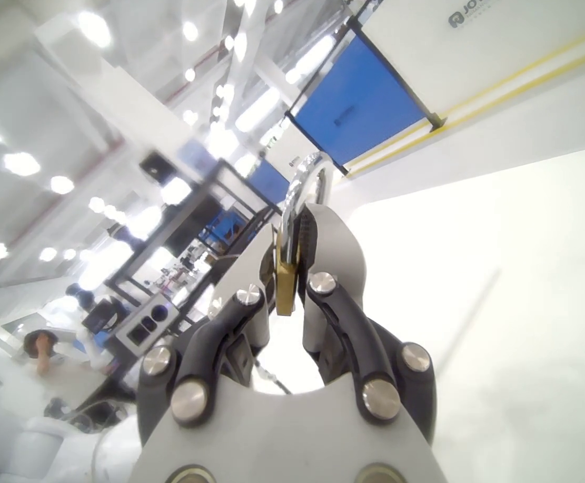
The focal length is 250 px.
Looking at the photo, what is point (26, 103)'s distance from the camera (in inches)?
85.10

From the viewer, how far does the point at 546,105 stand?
3.999ft

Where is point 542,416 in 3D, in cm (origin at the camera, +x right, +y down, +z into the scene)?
(19.8, 14.0, 18.6)

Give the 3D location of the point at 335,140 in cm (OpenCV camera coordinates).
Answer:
(53.4, -125.9, 309.1)

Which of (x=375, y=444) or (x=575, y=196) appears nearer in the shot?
(x=375, y=444)

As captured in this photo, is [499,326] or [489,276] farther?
[489,276]

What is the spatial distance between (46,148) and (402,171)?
3907 millimetres

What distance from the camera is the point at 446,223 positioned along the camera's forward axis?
1.385ft

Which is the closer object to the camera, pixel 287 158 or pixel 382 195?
pixel 382 195

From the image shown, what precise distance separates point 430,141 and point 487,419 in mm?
2341

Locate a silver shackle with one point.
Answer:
(302, 182)

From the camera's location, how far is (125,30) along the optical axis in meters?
2.333

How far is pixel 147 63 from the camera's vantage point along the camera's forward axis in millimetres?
2892

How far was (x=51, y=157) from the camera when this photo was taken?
9.517 ft

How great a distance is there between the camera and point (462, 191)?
0.440 m

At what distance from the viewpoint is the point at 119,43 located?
7.845 feet

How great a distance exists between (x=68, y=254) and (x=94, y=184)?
5.477 feet

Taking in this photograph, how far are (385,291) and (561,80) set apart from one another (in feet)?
5.941
